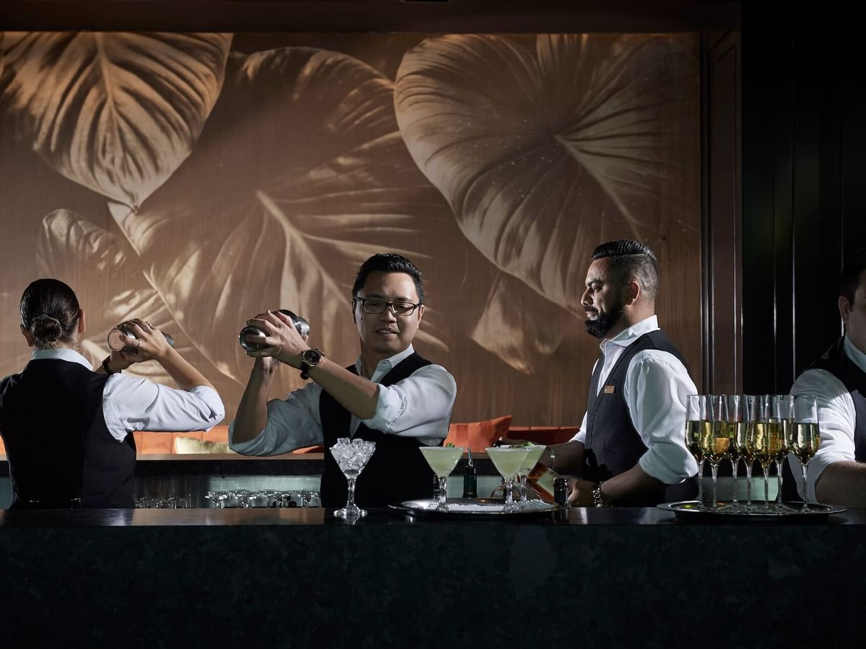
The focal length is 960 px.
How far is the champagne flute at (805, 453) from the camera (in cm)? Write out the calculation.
Edges: (805, 395), (805, 511)
Physical size ≈ 20.7 cm
Size in the image = 511 − 395 = 116 px
Depth = focal length × physical size / size in the image = 960 × 20.7 / 116 = 171.3 cm
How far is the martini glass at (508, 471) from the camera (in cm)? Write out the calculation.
Edges: (495, 446), (514, 510)
Physical size ≈ 12.2 cm
Size in the image = √((514 − 495)² + (510 − 446)²) = 67 px
Depth = focal length × physical size / size in the image = 960 × 12.2 / 67 = 174.8 cm
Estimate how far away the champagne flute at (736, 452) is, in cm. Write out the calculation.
Edges: (732, 394), (737, 508)
Physical size ≈ 20.2 cm
Size in the image = √((737 − 732)² + (508 − 394)²) = 114 px
Depth = focal length × physical size / size in the image = 960 × 20.2 / 114 = 170.1 cm
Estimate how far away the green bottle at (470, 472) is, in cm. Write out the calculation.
Edges: (469, 447), (469, 498)
Physical size ≈ 9.9 cm
Size in the image = 498 − 447 = 51 px
Depth = focal length × physical size / size in the image = 960 × 9.9 / 51 = 186.4 cm
